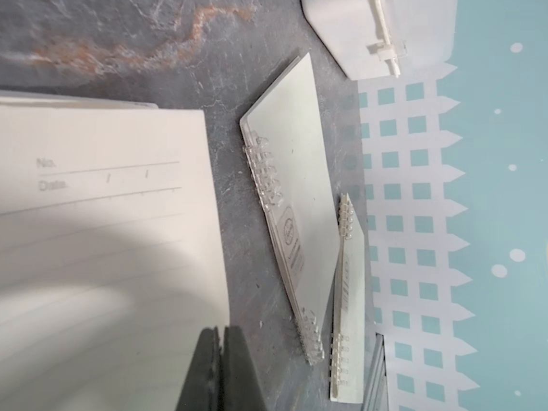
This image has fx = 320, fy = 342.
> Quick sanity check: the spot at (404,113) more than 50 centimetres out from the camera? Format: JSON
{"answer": true}
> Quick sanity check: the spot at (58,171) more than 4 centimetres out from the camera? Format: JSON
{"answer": true}
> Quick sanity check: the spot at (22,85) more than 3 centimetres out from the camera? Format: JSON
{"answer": true}
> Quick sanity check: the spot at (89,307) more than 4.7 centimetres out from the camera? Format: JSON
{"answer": true}
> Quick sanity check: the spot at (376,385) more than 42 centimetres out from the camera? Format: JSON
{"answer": true}
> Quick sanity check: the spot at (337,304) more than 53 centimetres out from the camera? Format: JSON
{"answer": false}
